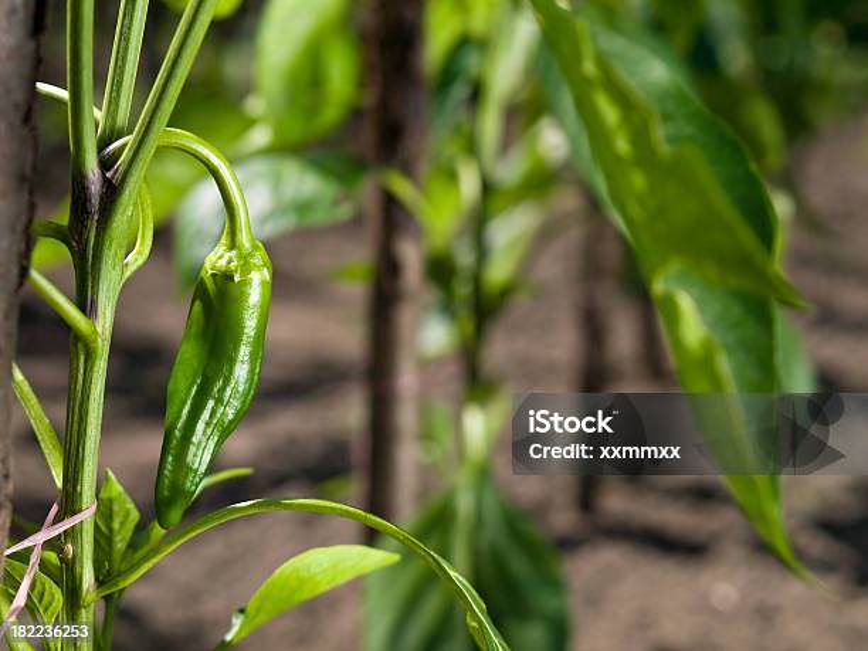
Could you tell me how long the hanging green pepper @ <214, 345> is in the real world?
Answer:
3.4 in
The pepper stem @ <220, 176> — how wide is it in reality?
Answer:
0.2 in
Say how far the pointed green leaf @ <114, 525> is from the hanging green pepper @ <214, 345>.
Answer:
2.5 in
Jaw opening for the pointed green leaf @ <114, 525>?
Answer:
0.4 in
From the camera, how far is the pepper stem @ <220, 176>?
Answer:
15.1 in
